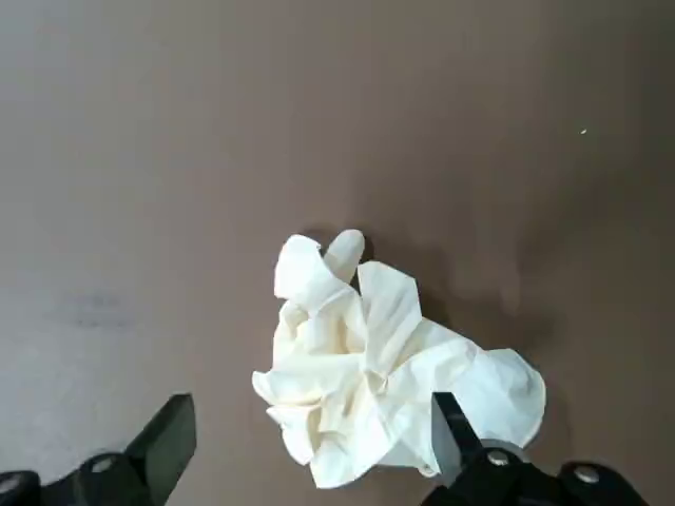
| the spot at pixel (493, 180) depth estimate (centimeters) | 21.8 |
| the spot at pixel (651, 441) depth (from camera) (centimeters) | 23.6 |
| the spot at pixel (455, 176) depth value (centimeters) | 21.7 |
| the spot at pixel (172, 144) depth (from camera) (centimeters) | 20.9 |
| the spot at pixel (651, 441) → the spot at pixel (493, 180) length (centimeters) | 17.9 |
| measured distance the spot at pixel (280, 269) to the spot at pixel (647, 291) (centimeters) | 20.4 |
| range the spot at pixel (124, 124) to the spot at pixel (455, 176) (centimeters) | 17.3 |
